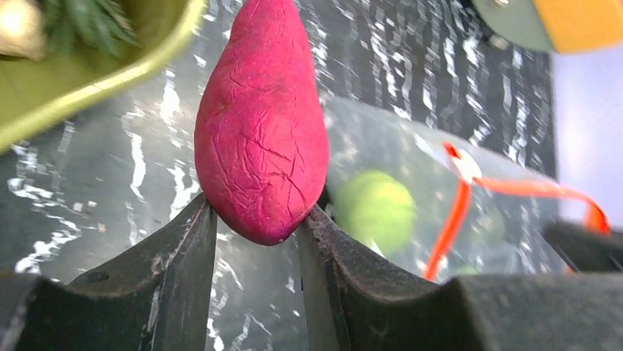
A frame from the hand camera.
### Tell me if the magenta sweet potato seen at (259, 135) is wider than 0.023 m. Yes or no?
Yes.

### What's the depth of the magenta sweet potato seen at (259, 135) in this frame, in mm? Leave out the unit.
116

